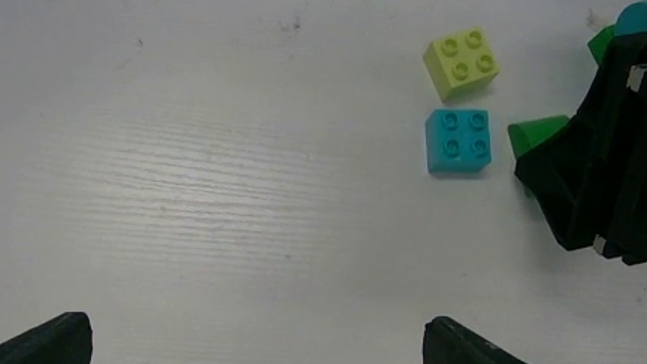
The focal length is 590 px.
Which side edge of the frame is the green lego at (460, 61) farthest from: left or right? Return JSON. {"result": "left"}
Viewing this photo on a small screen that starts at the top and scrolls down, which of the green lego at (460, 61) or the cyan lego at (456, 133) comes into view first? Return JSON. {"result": "the green lego"}
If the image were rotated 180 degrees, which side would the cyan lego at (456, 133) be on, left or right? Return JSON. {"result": "left"}
